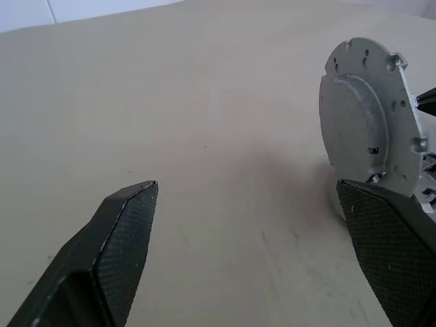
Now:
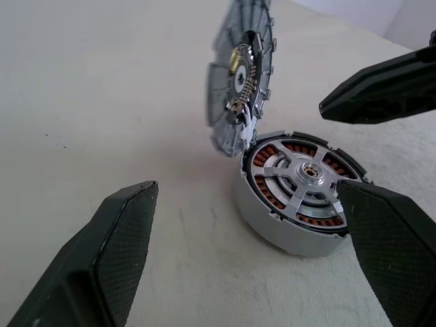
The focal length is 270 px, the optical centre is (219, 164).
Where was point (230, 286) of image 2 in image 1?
[325, 305]
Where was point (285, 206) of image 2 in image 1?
hidden
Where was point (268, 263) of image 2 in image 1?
[358, 280]
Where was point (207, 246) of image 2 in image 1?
[295, 266]
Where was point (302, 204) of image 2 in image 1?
hidden
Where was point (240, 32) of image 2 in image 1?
moved
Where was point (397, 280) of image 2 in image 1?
on the gripper
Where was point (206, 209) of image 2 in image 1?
[286, 229]
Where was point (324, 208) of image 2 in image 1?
hidden
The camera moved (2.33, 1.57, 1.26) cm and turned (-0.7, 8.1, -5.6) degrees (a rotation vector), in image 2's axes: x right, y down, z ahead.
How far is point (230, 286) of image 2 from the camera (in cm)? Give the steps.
Match in image 1: (325, 305)
Lens distortion: small
Corrected for the turn = (325, 305) rotated by (0.7, -8.1, 5.6) degrees = (269, 303)
Shift in x = 269 - 230 = 39 px
Pixels from centre = 269 - 219 = 50 px
Depth = (focal length · move right - pixels from centre · move ahead) / shift = (270 · 2.33 - 50 · 1.26) / 39 = (629.1 - 63) / 39 = 566.1 / 39 = 14.5 cm
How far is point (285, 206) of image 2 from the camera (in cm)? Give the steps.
Match in image 1: hidden, so can't triangulate
Estimated depth ≈ 15.8 cm
